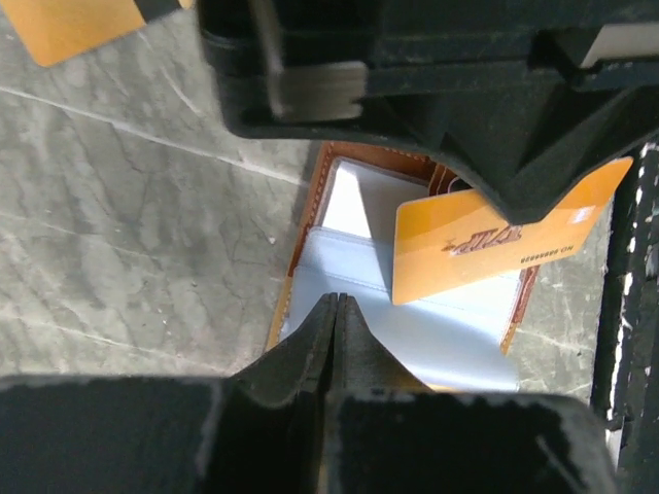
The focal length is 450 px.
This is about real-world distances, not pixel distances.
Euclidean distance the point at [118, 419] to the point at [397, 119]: 6.7 cm
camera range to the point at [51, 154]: 15.2 cm
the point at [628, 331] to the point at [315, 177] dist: 16.6 cm
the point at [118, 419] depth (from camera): 3.3 cm
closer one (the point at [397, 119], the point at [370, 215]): the point at [397, 119]
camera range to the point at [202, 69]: 15.2 cm
